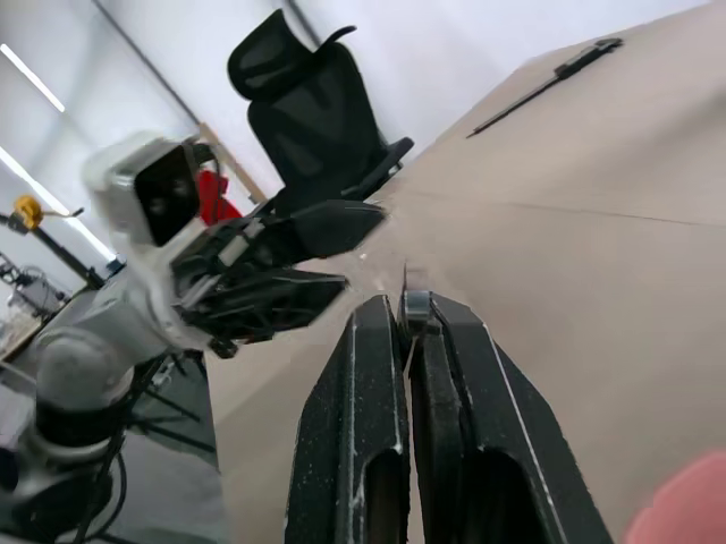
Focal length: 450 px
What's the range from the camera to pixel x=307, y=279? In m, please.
Approximately 0.194 m.

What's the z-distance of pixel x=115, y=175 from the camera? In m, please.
About 0.197 m from the camera.

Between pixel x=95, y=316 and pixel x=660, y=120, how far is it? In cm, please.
Somewhere around 49.6 cm.

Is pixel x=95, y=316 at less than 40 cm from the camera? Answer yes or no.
yes

